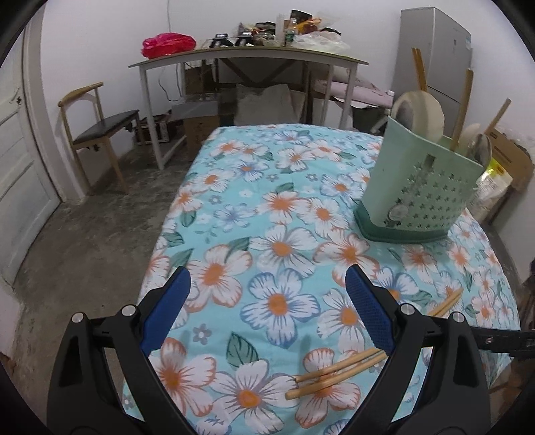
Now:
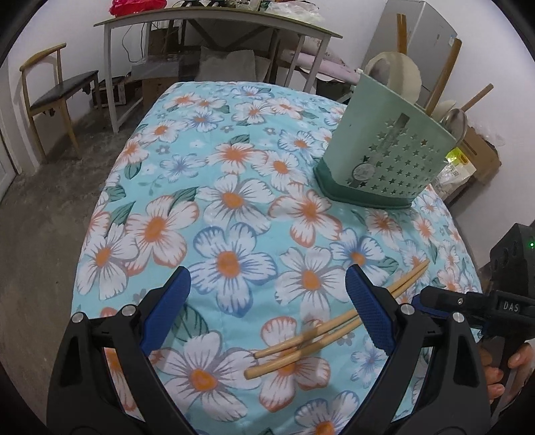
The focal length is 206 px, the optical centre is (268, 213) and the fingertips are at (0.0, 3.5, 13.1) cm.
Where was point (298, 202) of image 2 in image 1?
[339, 247]
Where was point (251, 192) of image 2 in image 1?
[297, 241]
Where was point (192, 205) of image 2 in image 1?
[246, 254]
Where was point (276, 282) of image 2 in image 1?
[318, 319]
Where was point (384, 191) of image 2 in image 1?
[418, 227]
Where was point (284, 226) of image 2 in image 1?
[327, 269]
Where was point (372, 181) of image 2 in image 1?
[407, 220]
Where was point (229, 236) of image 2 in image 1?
[279, 280]
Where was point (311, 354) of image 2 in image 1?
[344, 380]
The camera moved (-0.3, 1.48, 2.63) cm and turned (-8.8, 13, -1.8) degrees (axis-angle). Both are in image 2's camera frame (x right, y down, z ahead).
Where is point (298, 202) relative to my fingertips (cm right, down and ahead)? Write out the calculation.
Same point in image 1: (339, 247)
Lens distortion: too large to triangulate
Estimated depth ≈ 19.5 cm
Right of the camera = (x - centre x) × depth / focal length = (298 - 268) × 19.5 / 206 = 2.8 cm
Down from the camera = (y - centre y) × depth / focal length = (202 - 213) × 19.5 / 206 = -1.0 cm
Offset = (right, down, depth) - fingertips = (2.8, -1.0, 19.5) - (0.0, 3.5, 13.1) = (2.8, -4.5, 6.4) cm
Would the fingertips close on that exact spot? no
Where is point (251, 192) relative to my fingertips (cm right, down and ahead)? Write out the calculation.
Same point in image 1: (297, 241)
Lens distortion: small
Without the rotation = (297, 241) rotated by (8.8, -13, 1.8) degrees = (250, 209)
Shift in y = 209 - 192 = 17 px
Pixels from centre = 209 - 213 = -4 px
Depth = (focal length × move down - pixels from centre × move ahead) / shift = (206 × 1.48 - (-4) × 2.63) / 17 = (304.88 - (-10.52)) / 17 = 315.4 / 17 = 18.6 cm
Right of the camera = (x - centre x) × depth / focal length = (251 - 268) × 18.6 / 206 = -1.5 cm
Down from the camera = (y - centre y) × depth / focal length = (192 - 213) × 18.6 / 206 = -1.9 cm
Offset = (right, down, depth) - fingertips = (-1.5, -1.9, 18.6) - (0.0, 3.5, 13.1) = (-1.5, -5.4, 5.5) cm
Would the fingertips close on that exact spot? no
